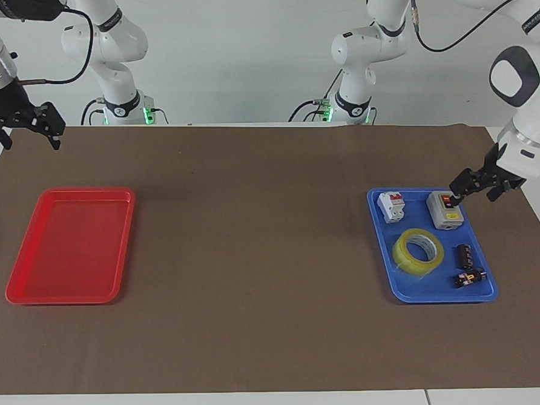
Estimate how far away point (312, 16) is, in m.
1.596
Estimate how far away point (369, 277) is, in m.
0.942
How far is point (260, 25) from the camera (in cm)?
161.5
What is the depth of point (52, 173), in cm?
111.6
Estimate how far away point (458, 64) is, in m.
1.821
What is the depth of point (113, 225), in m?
1.014
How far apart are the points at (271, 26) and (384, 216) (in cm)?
102.8
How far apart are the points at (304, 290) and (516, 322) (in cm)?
50.1
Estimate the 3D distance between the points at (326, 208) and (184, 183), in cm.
42.0
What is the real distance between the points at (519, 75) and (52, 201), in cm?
109.3
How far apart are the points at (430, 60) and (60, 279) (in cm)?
184.3
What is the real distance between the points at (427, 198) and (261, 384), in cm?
68.5
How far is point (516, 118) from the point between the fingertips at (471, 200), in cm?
22.4
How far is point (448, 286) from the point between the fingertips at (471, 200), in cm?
24.5
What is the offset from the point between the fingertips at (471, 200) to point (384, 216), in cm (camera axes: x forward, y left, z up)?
21.8, 10.4, -4.5
